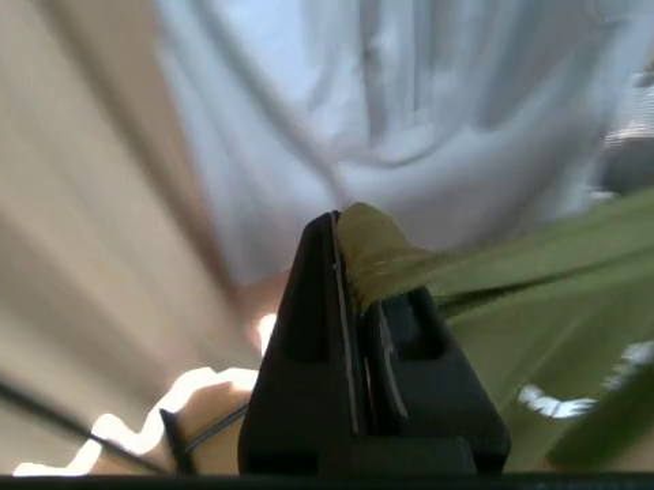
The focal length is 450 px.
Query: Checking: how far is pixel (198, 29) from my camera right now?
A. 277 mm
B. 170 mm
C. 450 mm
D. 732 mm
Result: C
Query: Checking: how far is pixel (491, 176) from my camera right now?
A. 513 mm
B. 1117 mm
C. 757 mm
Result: A
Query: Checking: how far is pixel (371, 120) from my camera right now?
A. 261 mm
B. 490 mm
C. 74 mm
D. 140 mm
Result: B
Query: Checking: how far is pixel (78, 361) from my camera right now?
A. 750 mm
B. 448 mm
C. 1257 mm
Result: A
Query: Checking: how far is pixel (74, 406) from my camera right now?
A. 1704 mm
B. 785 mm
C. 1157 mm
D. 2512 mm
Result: B
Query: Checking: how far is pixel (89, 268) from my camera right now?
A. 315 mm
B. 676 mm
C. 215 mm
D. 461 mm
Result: B
